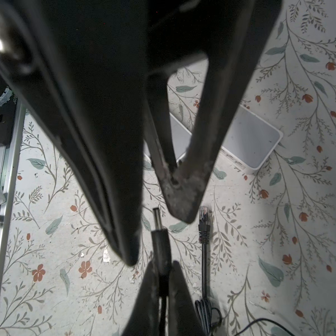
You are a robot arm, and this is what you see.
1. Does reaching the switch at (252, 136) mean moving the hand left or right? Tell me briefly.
Right.
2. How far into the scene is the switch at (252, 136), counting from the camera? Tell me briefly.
Somewhere near 26.2 cm.
